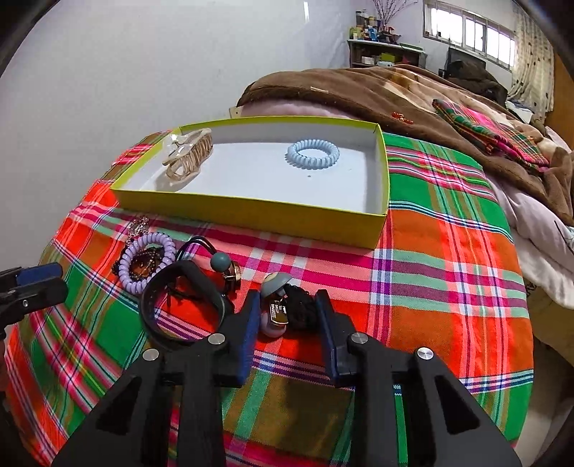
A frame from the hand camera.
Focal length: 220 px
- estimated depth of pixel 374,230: 5.1 inches
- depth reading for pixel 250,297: 4.3 inches
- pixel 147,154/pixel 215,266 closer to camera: Pixel 215,266
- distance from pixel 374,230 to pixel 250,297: 3.3 inches
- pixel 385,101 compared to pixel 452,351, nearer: Pixel 452,351
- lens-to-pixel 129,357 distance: 4.3 inches
